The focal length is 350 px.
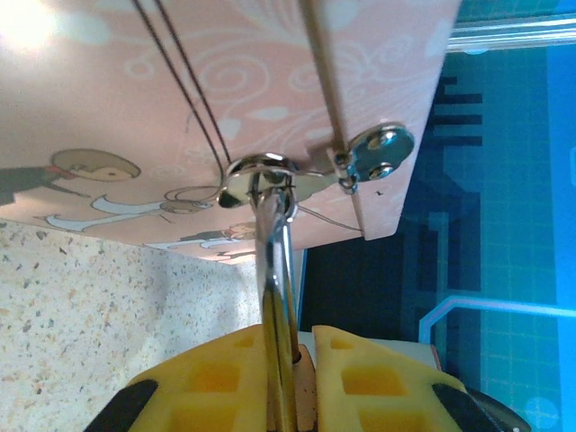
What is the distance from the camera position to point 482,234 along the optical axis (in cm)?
60.3

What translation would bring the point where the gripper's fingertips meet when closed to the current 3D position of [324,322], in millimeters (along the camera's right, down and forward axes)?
(65, 160, 542)

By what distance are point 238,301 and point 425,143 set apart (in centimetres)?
50.6

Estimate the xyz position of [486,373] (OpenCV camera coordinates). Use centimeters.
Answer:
(31.8, 25.2, 55.6)

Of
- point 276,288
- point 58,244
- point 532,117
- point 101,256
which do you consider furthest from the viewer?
point 532,117

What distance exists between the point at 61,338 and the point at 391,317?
1.822ft

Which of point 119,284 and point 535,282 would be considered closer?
point 119,284

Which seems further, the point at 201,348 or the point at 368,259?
the point at 368,259

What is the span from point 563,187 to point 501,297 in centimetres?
21.6

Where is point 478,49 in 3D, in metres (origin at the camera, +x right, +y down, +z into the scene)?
(0.369, -0.320, 0.671)

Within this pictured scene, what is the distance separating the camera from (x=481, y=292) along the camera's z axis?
0.583m

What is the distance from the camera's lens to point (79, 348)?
15.3 cm

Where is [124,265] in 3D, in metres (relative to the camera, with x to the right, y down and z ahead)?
(-0.083, 0.025, 0.178)

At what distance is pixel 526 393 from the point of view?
21.12 inches

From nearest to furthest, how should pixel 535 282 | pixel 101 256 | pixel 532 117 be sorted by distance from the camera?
pixel 101 256 < pixel 535 282 < pixel 532 117

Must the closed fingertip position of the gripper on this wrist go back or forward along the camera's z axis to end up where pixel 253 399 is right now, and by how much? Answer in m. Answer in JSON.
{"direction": "back", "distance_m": 0.035}

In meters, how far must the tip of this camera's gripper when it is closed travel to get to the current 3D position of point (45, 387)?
0.113

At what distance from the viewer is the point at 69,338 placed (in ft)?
0.484

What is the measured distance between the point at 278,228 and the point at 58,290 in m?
0.125

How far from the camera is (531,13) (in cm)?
62.5

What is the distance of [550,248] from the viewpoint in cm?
57.2

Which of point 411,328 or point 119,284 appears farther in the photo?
point 411,328

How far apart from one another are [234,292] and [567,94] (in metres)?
0.688

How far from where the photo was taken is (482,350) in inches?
22.20

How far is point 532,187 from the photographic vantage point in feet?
1.968

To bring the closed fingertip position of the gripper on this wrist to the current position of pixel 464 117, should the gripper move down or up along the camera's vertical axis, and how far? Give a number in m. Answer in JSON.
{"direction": "up", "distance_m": 0.219}

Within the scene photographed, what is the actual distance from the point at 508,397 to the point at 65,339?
634mm
